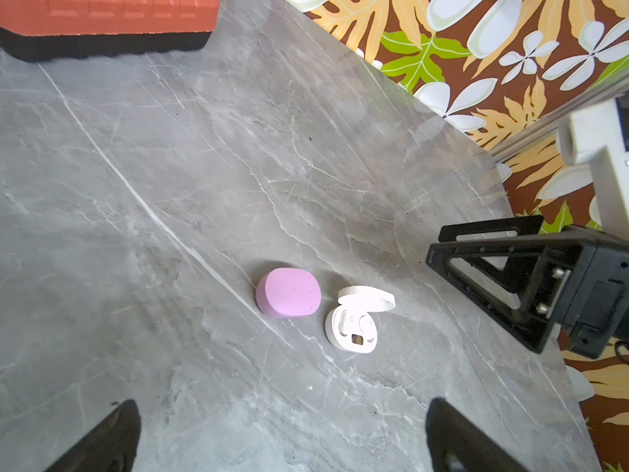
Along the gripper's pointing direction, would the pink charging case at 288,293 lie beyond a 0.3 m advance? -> no
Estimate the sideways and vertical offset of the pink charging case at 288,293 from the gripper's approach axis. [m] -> right by 0.008 m, then down by 0.051 m
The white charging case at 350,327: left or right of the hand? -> right
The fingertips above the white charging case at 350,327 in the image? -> no
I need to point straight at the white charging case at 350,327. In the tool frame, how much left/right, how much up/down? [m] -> right by 0.070 m, then down by 0.098 m
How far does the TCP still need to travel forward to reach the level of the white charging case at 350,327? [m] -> approximately 0.159 m
